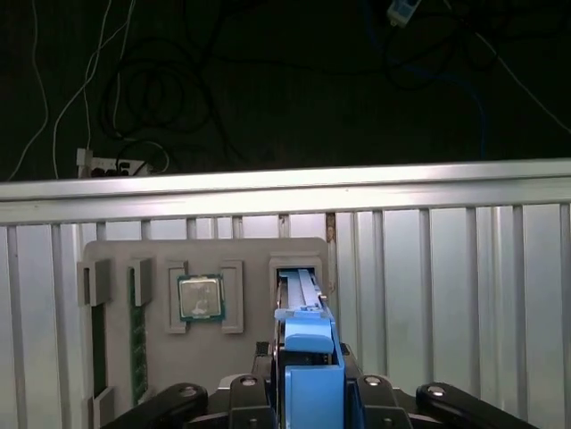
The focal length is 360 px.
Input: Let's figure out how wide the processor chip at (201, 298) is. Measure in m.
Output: around 0.035 m
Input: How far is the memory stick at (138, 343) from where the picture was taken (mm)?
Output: around 284 mm
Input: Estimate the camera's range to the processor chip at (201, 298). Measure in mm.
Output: around 282 mm
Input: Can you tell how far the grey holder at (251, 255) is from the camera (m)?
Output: around 0.292 m
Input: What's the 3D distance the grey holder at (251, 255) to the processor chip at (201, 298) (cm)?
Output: around 5.2 cm
